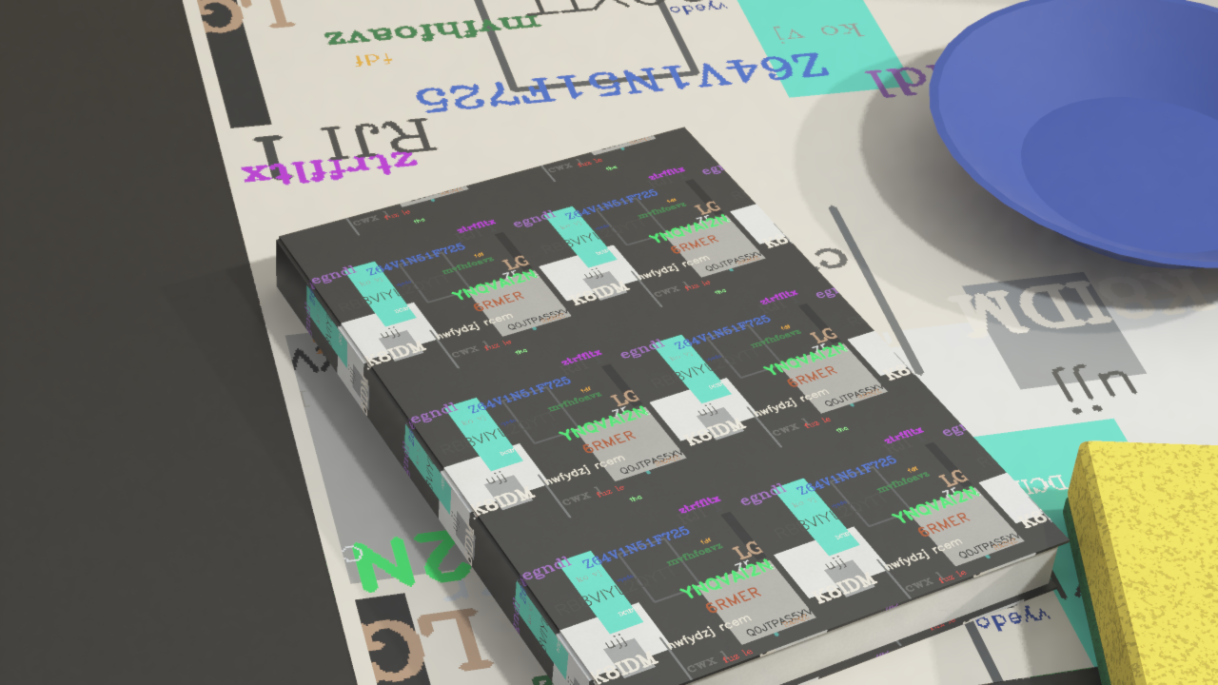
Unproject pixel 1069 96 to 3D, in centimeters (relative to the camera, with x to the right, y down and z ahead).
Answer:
(15.2, -8.1, 87.5)

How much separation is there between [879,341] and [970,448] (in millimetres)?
48

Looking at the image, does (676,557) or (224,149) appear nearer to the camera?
(676,557)

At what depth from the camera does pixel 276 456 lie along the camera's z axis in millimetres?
724

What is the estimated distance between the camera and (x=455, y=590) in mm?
689

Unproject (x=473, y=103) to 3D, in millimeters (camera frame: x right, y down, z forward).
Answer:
(-44, -78, 857)

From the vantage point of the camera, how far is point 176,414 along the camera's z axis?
0.73 m

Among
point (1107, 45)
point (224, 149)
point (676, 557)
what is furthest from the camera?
point (1107, 45)

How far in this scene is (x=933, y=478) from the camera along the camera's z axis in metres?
0.71

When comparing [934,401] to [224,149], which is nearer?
[934,401]

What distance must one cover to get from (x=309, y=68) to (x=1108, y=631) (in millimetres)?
337

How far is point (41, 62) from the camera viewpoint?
0.86 meters

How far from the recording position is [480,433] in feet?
2.33

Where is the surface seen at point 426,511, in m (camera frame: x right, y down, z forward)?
(-0.049, 0.045, 0.711)

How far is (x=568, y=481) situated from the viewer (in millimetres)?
697

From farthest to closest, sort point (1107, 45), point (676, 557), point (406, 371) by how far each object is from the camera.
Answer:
point (1107, 45), point (406, 371), point (676, 557)

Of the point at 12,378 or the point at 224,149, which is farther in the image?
the point at 224,149

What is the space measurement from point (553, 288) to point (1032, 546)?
15.9 centimetres

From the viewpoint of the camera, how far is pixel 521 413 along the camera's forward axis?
2.350 feet

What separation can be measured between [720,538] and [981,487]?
7.5cm

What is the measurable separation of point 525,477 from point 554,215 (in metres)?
0.11

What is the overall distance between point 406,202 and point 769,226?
4.26 inches

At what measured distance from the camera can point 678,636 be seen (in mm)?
657
